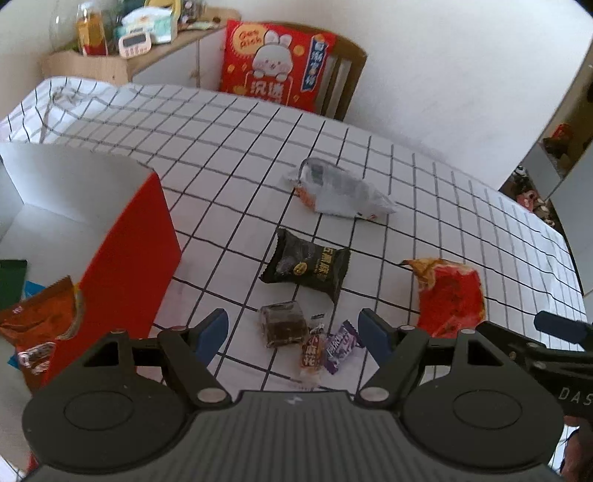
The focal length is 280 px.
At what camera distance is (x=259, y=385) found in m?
0.202

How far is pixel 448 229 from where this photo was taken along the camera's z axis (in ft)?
1.088

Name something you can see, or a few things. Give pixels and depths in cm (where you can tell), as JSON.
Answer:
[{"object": "black packet", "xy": [307, 268], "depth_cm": 23.3}, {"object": "green bar", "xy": [11, 281]}, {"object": "table", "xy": [230, 122], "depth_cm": 37.8}, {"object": "red box", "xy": [125, 267], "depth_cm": 15.5}, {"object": "orange bag", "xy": [40, 315]}, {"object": "small brown sweet", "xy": [283, 322], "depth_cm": 21.0}]

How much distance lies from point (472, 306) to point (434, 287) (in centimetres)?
4.2

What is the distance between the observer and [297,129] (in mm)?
391

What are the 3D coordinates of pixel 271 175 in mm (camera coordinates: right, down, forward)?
(-27, -87, 329)

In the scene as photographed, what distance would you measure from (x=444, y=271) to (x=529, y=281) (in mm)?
248

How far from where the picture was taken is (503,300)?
28.4cm

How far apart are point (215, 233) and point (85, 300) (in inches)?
6.51

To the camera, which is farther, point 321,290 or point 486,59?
point 486,59

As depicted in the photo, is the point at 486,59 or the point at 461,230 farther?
the point at 486,59

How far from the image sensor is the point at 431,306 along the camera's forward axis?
21.8 centimetres

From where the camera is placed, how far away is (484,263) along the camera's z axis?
0.311 metres

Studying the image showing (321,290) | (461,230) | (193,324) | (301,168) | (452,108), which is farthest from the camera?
(452,108)

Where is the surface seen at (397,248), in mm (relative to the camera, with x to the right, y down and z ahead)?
(116, 1, 298)

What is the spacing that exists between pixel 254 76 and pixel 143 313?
0.852 metres

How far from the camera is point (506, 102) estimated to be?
28.72 inches

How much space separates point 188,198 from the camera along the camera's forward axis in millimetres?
291
